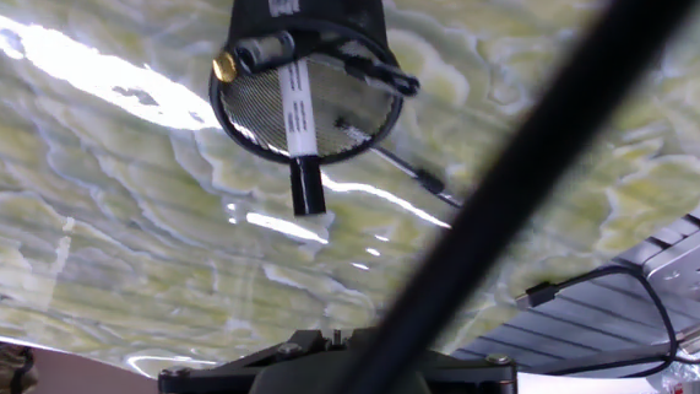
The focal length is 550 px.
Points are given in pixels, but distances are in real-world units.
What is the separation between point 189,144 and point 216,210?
74 mm

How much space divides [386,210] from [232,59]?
9.83 inches

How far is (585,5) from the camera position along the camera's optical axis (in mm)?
341

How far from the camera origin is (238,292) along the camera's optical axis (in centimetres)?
55.5

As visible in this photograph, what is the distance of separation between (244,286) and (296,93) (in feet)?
1.029

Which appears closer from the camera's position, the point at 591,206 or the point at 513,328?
the point at 591,206

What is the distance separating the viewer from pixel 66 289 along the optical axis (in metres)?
0.538

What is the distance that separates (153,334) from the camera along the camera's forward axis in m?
0.604

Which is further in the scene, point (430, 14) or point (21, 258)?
point (21, 258)

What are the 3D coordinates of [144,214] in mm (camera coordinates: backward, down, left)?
(-467, 15, 174)

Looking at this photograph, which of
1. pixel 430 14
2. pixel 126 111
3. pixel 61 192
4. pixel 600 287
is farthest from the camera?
pixel 600 287

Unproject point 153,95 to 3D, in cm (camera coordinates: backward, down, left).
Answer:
(-38.0, -7.0, 13.5)

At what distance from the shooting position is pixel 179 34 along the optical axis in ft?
1.144

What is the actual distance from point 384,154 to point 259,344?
0.310m

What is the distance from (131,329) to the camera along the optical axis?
59.6 cm

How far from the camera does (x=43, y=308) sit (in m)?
0.561

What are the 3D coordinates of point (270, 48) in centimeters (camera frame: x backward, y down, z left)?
(-24.9, -6.7, 3.6)

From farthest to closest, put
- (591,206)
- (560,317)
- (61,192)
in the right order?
(560,317) > (591,206) > (61,192)

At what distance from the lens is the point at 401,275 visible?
1.785ft

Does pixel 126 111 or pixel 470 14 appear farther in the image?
pixel 126 111

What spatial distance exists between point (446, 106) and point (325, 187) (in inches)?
4.69

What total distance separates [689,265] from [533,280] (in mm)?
149

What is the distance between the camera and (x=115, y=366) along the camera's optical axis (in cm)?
65.1
